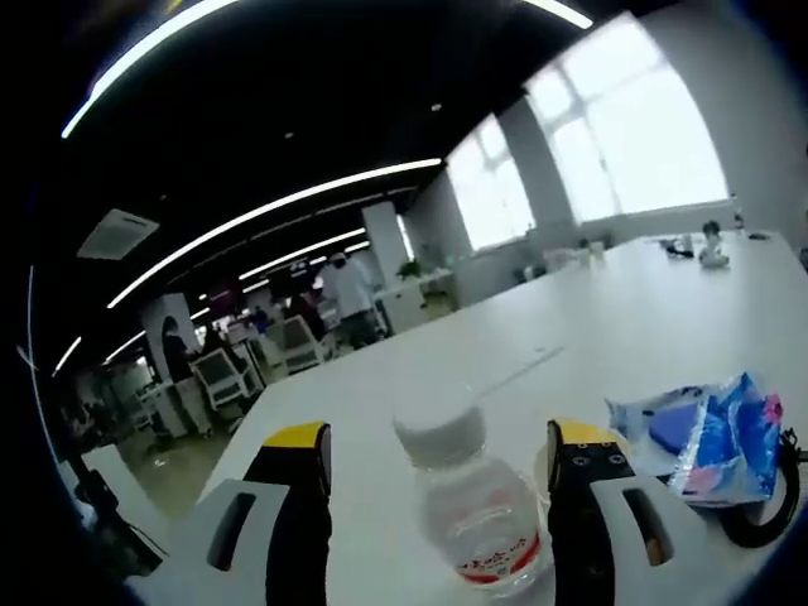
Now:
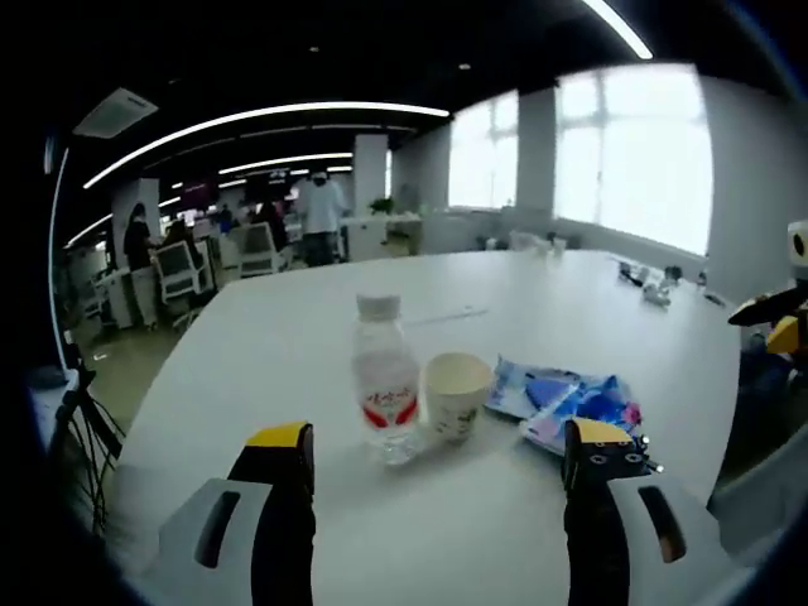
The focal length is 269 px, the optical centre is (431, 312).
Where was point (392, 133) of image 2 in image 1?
[394, 197]
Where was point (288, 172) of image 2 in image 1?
[307, 262]
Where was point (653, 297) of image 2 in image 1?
[711, 261]
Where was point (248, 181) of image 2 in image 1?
[270, 279]
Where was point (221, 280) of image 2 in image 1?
[270, 379]
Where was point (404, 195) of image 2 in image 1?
[427, 253]
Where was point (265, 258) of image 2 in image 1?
[308, 350]
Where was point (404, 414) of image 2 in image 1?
[523, 560]
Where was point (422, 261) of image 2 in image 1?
[468, 314]
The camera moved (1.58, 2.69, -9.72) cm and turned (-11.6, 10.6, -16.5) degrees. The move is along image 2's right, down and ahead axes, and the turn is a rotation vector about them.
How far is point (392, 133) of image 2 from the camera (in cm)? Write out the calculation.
Same point in image 1: (394, 197)
Lens distortion: too large to triangulate
Depth by eye ≈ 497.6 cm
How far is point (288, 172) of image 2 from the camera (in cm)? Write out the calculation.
Same point in image 1: (307, 262)
Lens distortion: too large to triangulate
Depth by eye ≈ 261.1 cm
